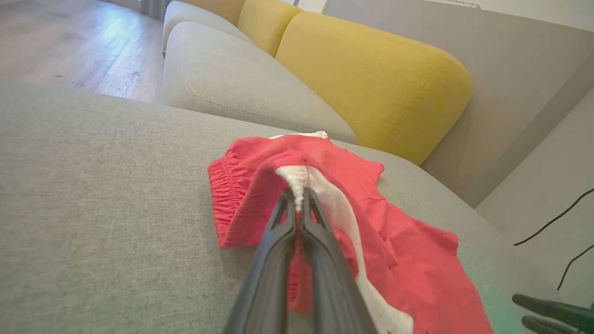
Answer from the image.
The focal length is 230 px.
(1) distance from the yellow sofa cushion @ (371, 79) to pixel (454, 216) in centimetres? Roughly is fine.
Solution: 59
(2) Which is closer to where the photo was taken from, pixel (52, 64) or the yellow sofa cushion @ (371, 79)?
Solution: yellow sofa cushion @ (371, 79)
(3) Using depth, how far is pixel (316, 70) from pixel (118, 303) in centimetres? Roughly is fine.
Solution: 116
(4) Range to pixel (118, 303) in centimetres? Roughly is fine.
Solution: 11
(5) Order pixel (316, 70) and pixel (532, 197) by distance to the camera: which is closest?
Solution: pixel (532, 197)
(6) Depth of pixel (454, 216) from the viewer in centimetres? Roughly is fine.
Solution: 41
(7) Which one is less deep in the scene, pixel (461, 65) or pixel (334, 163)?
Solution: pixel (334, 163)
